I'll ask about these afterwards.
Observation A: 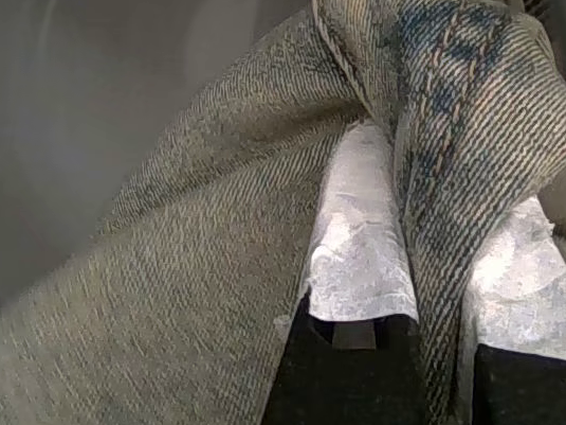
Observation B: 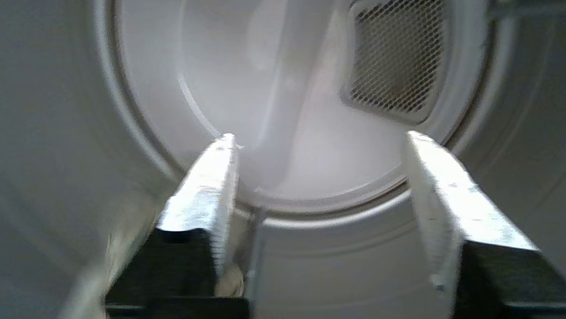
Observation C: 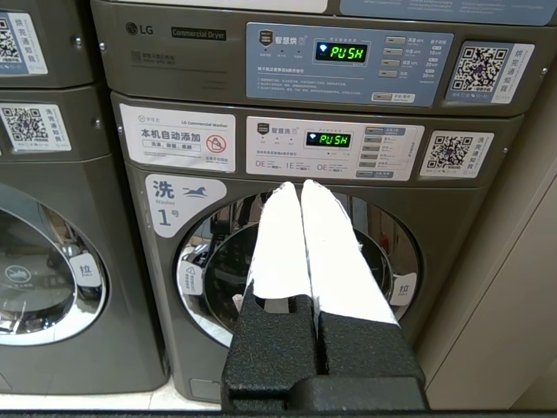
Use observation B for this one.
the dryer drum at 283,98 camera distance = 57.4 centimetres
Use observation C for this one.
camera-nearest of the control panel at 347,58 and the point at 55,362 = The control panel at 347,58
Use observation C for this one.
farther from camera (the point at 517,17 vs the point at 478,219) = The point at 478,219
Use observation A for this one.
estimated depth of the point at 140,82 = 58.9 centimetres
